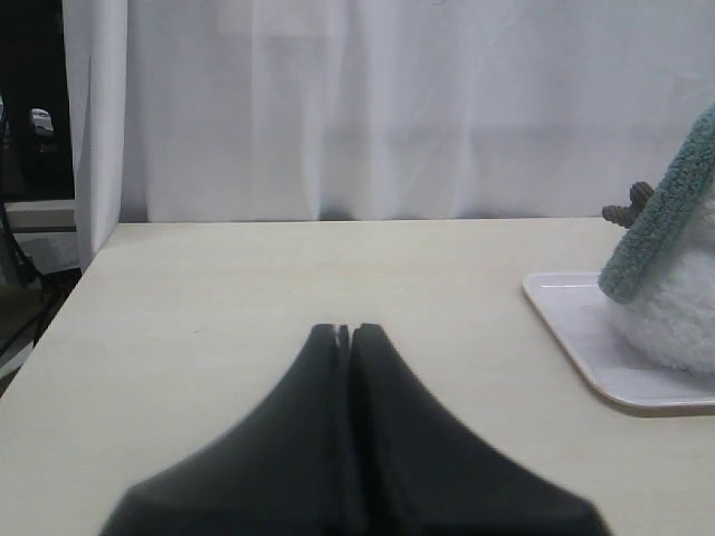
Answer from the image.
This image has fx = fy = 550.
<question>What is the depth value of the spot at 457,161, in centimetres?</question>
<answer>70.1 cm</answer>
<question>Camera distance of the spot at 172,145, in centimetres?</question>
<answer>66.2 cm</answer>
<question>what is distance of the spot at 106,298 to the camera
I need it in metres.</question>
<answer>0.540 m</answer>
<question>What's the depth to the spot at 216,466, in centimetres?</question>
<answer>6.2 cm</answer>
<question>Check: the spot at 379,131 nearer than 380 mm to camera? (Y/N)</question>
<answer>N</answer>
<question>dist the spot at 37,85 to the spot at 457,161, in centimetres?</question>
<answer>56.5 cm</answer>
